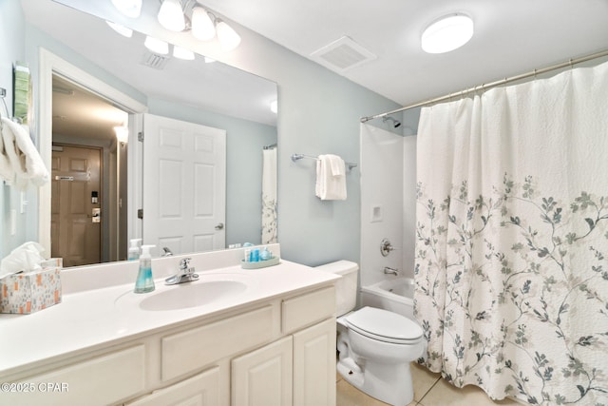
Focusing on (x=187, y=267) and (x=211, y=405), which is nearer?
(x=211, y=405)

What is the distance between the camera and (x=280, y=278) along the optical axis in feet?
4.00

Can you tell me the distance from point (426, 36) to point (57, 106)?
1.88m

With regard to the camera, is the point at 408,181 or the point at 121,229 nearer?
the point at 121,229

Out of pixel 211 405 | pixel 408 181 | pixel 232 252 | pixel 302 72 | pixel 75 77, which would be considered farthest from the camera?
pixel 408 181

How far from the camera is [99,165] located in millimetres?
1091

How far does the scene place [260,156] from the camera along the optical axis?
159cm

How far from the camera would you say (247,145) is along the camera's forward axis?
60.4 inches

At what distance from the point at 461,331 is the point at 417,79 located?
1936 mm

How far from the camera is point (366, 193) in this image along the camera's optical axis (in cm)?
231

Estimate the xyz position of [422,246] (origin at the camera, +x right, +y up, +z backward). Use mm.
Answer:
(840, -310, -1809)

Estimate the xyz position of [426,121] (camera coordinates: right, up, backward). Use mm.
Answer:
(864, 578, -1804)

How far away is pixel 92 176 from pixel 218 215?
1.88 ft

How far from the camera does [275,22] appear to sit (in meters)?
1.48

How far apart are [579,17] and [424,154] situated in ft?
3.42

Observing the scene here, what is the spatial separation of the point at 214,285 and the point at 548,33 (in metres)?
2.40

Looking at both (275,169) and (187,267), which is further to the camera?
(275,169)

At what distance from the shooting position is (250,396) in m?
0.93

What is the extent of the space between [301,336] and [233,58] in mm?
1518

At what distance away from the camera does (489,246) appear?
4.99 feet

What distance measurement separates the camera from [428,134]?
1.79 meters

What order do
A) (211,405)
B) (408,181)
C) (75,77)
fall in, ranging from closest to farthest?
(211,405)
(75,77)
(408,181)

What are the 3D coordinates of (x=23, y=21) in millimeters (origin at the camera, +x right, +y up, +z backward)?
(-1009, 652, -916)
